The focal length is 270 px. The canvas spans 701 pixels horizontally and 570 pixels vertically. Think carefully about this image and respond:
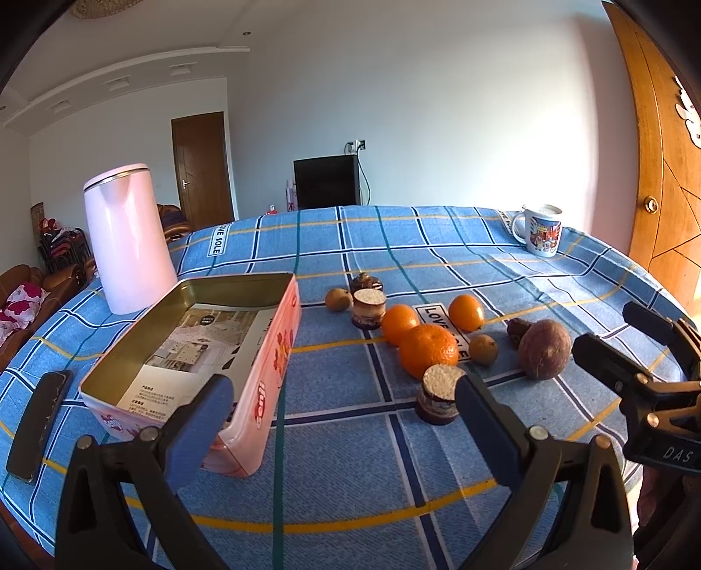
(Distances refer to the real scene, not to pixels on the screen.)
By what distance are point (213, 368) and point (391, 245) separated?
35.4cm

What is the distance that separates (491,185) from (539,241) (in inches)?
34.81

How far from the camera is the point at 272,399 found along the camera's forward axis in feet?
0.58

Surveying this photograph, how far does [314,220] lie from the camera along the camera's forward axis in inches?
19.28

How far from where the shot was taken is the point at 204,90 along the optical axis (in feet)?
9.32

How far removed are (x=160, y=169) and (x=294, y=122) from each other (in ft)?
8.04

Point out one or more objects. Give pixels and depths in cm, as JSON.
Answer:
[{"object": "desk", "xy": [351, 439], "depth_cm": 15.5}]

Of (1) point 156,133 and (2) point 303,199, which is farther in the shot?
(1) point 156,133

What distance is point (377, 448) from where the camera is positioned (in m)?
0.15

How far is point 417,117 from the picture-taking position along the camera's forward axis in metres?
1.24

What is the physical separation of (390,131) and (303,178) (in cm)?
85.7

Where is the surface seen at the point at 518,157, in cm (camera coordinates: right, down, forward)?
(82.6, -66.8, 92.5)

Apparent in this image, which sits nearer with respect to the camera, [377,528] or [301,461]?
[377,528]

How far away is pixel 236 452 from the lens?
0.12m

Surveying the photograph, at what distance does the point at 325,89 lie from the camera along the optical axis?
1.65m

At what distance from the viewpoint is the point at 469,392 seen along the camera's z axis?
91 millimetres

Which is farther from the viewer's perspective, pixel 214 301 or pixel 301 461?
pixel 214 301

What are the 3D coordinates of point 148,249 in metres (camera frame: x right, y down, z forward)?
(-0.291, -0.076, 0.319)
